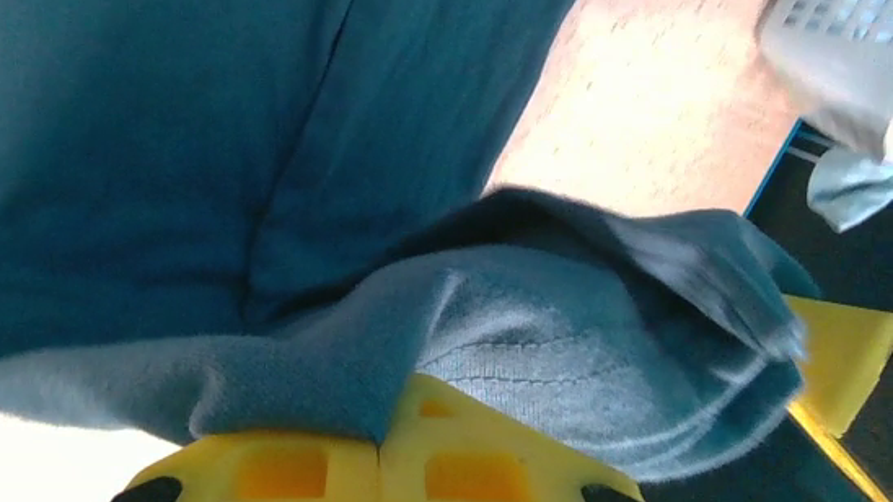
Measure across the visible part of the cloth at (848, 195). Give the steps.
True span ≈ 5.2 cm
Endpoints: (838, 232), (860, 156)
Apparent span = sqrt((860 - 838)^2 + (232 - 156)^2) = 79 px
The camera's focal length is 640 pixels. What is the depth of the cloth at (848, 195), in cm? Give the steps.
Depth = focal length * true span / apparent span = 640 * 5.2 / 79 = 42.1 cm
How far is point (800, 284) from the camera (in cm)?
17.9
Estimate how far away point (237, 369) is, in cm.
7.9
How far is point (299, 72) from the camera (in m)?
0.206
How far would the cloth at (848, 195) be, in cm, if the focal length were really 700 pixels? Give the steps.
Depth = focal length * true span / apparent span = 700 * 5.2 / 79 = 46.1 cm
